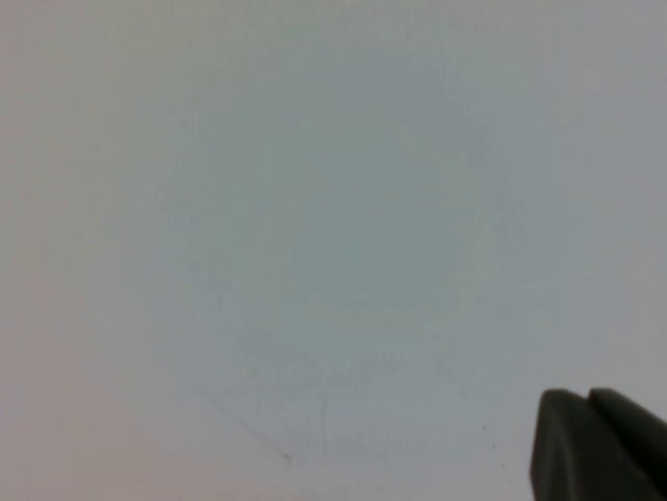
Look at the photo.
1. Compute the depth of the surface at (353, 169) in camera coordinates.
It's roughly 36.1 centimeters from the lens.
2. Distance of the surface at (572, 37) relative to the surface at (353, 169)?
It comes to 13.8 centimeters.
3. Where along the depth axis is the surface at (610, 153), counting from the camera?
About 35.0 centimeters.
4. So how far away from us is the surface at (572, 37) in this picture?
It's about 34.6 centimeters away.
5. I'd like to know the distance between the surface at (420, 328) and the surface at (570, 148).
12.9 centimeters or so.
